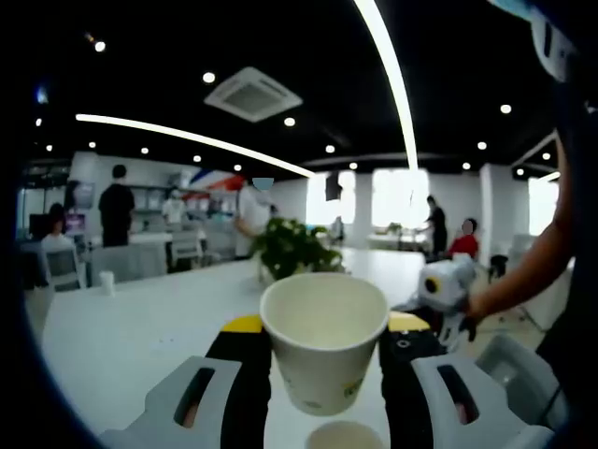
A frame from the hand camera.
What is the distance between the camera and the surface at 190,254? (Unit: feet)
Close to 7.8 feet.
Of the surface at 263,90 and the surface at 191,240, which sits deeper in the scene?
The surface at 191,240 is the farther one.
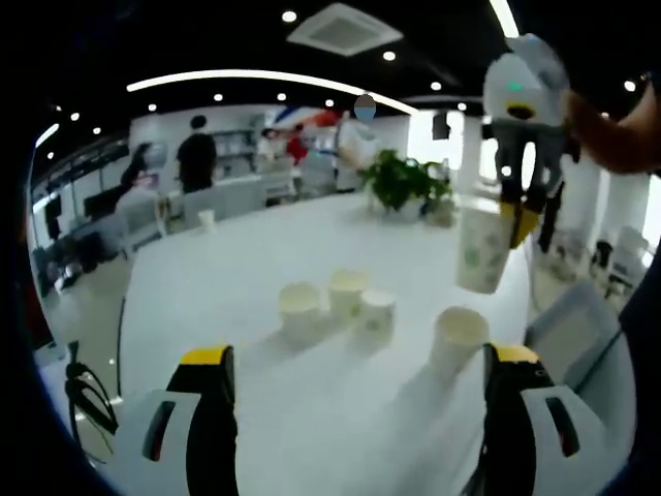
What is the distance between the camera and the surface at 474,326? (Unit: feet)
Close to 0.8 feet.
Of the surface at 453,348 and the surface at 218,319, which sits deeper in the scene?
The surface at 218,319 is the farther one.
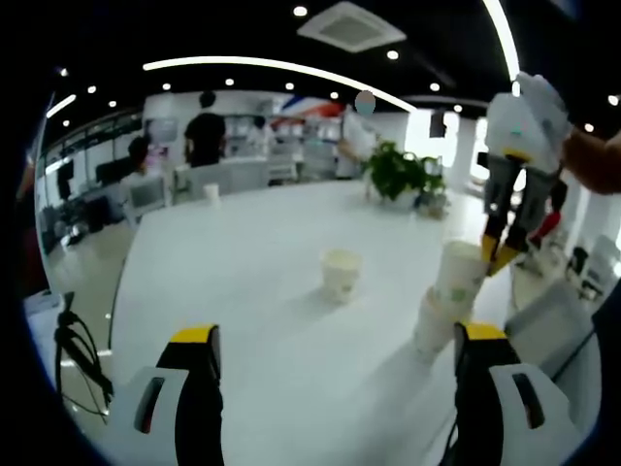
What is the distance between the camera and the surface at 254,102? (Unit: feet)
Close to 13.0 feet.
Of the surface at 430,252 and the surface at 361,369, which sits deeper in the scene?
The surface at 430,252 is the farther one.
